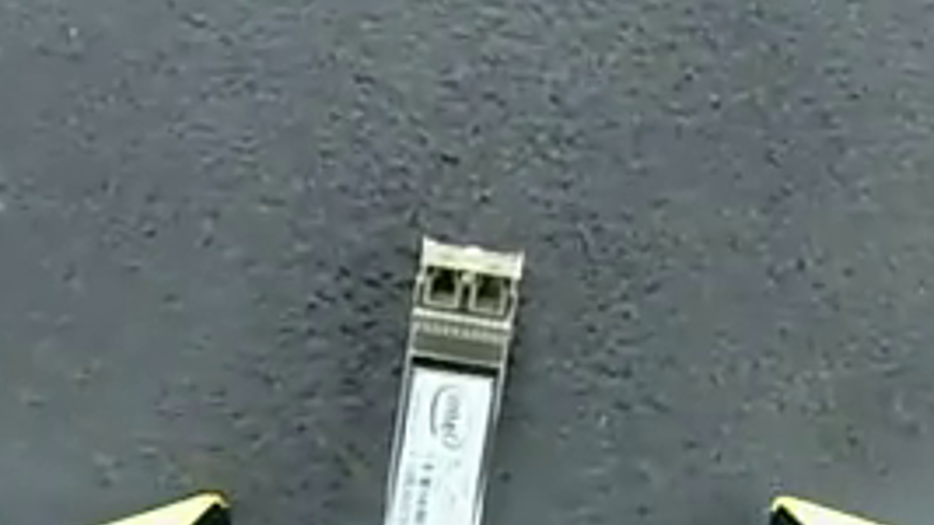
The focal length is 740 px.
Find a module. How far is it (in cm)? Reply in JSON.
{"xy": [446, 481], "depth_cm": 9.5}
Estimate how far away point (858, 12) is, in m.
0.113
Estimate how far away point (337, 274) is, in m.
0.103
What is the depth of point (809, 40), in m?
0.112
